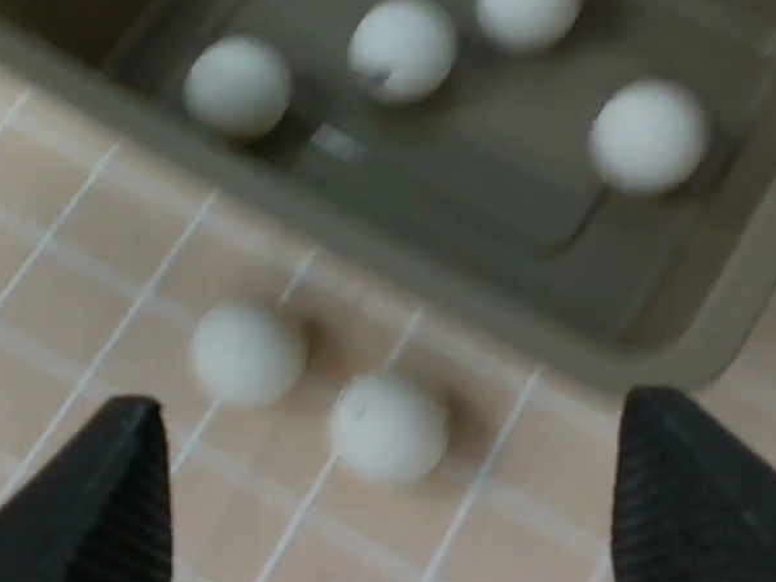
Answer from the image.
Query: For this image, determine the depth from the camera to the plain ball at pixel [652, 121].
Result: About 42.2 centimetres
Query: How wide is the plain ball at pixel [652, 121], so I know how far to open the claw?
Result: About 4.1 centimetres
